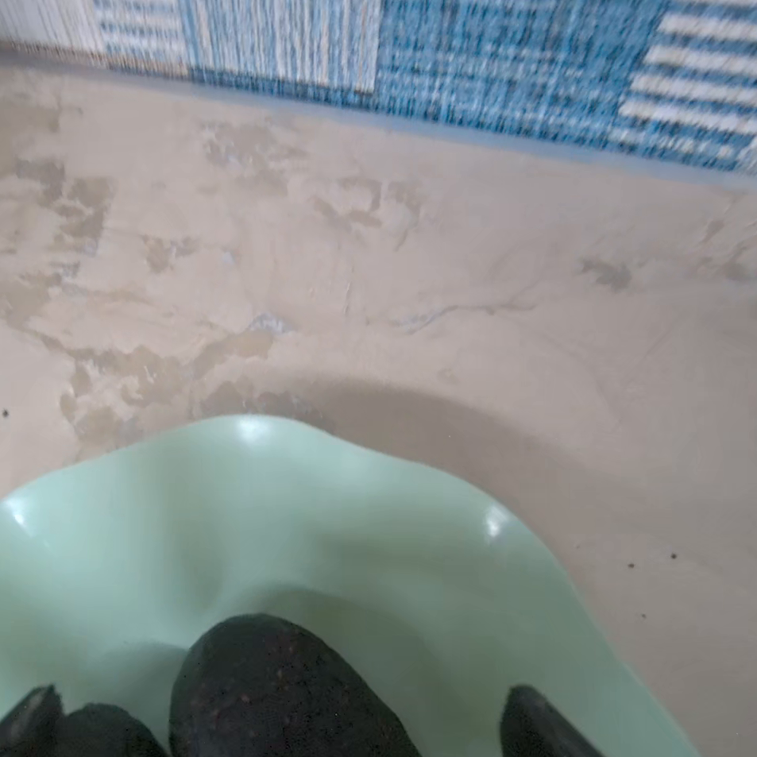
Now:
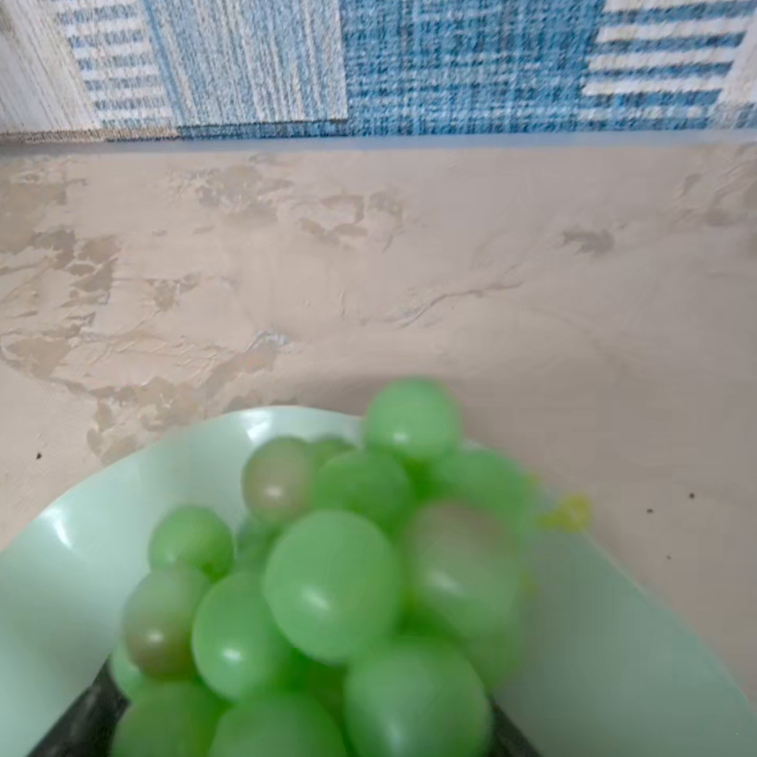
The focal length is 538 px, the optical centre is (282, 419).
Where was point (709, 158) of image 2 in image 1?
[736, 206]
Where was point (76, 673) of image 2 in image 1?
[26, 668]
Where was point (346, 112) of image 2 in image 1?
[373, 85]
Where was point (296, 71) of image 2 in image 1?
[327, 30]
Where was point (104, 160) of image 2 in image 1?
[104, 89]
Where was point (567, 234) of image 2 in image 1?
[586, 262]
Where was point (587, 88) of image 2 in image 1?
[625, 107]
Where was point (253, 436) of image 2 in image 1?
[247, 444]
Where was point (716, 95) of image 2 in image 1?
[750, 139]
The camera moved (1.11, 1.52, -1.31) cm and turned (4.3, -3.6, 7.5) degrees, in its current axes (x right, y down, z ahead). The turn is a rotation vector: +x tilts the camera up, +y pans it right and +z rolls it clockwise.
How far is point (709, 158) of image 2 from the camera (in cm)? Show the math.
Same point in image 1: (736, 206)
Lens distortion: small, but non-square pixels can throw off triangulation
Estimated depth ~ 27.3 cm
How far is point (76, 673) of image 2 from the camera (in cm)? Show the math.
Same point in image 1: (26, 668)
Lens distortion: small, but non-square pixels can throw off triangulation
Estimated depth ~ 18.2 cm
